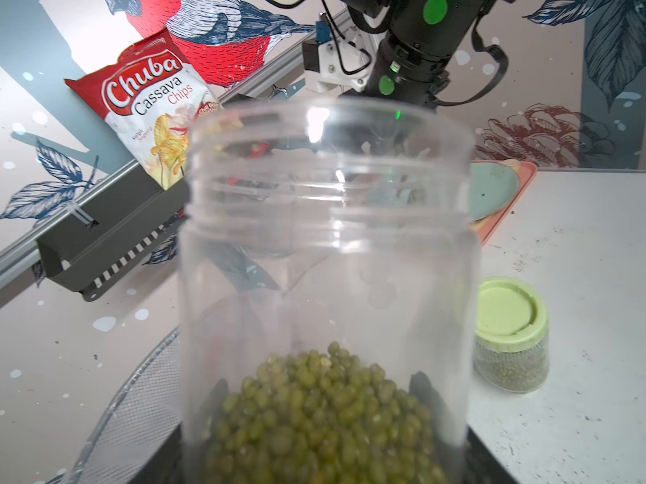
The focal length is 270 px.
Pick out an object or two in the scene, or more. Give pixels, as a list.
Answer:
- short clear plastic jar (326, 251)

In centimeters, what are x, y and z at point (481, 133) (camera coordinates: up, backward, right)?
(26.1, -70.6, 40.3)

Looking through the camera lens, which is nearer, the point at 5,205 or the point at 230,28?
the point at 5,205

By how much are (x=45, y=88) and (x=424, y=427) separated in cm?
63.7

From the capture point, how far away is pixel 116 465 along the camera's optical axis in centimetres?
26.0

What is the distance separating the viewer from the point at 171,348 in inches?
12.49

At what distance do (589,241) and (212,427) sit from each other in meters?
0.588

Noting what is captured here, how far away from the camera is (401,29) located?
0.665 ft

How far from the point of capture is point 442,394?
0.316 m

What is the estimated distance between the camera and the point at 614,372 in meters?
0.332

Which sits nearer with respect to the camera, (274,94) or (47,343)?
(47,343)

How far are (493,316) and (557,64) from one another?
518 mm

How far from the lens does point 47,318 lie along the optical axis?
1.508 feet

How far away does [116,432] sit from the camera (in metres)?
0.271

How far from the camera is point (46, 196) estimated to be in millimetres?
432

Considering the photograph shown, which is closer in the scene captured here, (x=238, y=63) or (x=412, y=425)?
(x=412, y=425)

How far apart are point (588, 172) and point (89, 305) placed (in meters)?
0.974

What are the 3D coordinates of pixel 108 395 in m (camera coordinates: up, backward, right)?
(-0.290, -0.540, -0.435)
